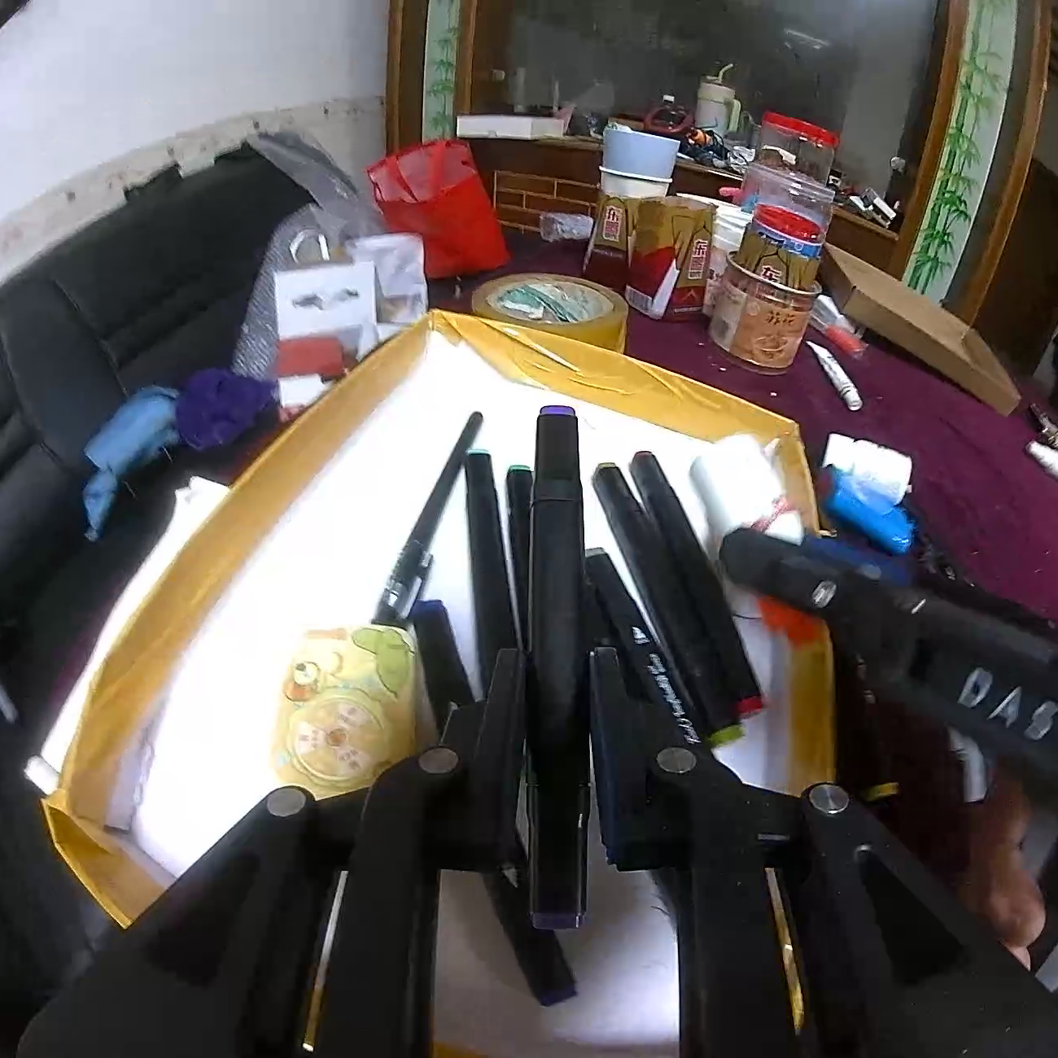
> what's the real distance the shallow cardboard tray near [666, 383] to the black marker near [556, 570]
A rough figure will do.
Approx. 18 centimeters
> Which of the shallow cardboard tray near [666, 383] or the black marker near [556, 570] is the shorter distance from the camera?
The black marker
